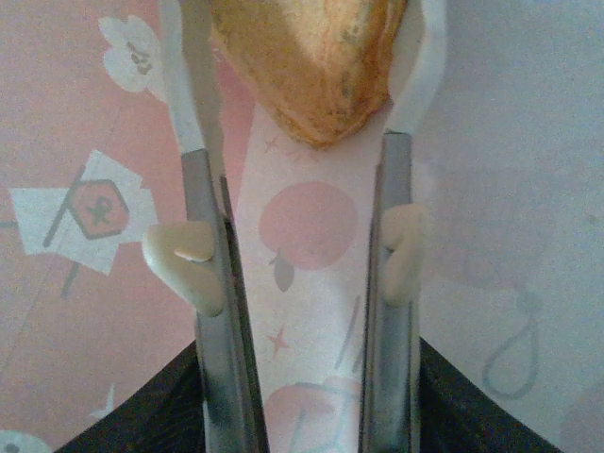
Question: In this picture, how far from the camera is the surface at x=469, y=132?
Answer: 0.128 m

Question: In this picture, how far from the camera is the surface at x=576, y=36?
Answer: 0.111 m

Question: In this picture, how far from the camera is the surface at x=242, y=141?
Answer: 0.202 m

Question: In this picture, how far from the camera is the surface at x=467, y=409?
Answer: 0.058 m

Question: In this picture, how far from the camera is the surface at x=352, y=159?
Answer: 0.158 m

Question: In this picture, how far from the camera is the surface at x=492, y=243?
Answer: 0.120 m

